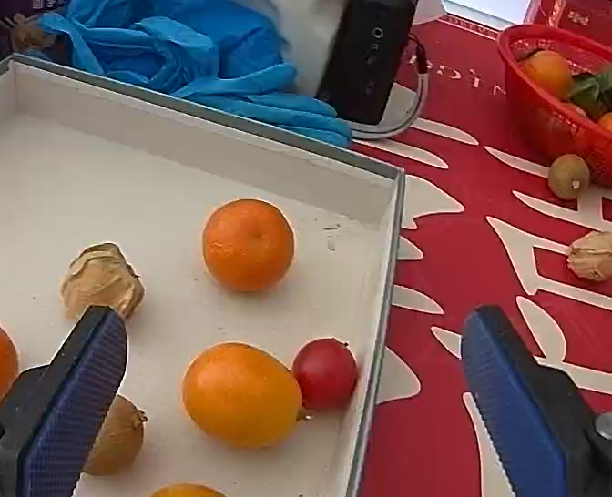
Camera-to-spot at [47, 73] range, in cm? 24.7 centimetres
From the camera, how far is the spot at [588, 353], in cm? 23.5 centimetres
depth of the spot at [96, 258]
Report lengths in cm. 18.4 centimetres
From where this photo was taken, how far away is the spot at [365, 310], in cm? 22.4 centimetres
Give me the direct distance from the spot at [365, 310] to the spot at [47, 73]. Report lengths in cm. 18.9 centimetres
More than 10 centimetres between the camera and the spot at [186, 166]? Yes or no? Yes
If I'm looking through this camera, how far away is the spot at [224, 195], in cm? 25.8 centimetres
